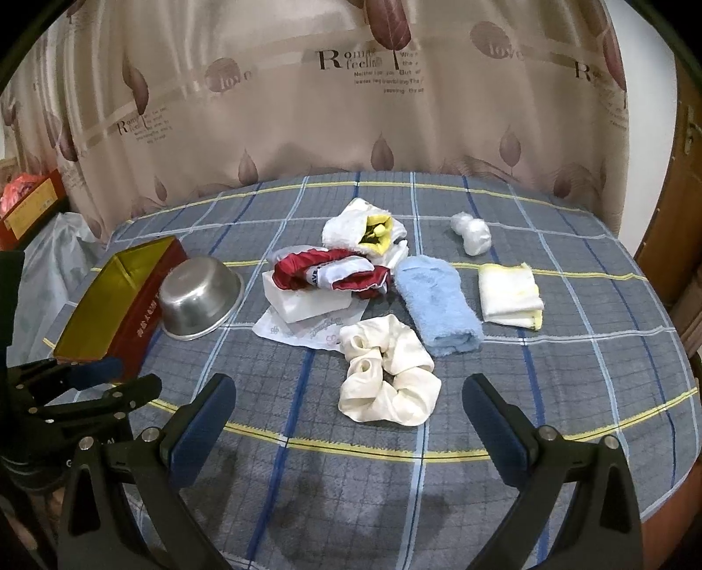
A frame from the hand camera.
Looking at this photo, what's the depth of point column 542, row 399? Measured from the camera, point column 542, row 399 is 0.181 m away.
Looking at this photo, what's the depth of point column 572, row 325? Measured from the camera, point column 572, row 325 is 0.228 m away.
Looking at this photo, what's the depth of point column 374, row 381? Measured from the camera, point column 374, row 381 is 0.187 m away.
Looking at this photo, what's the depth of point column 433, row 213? Measured from the camera, point column 433, row 213 is 0.400 m away.
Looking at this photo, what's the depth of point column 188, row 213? Measured from the camera, point column 188, row 213 is 0.513 m away.
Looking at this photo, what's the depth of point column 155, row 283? Measured from the camera, point column 155, row 283 is 0.291 m away.
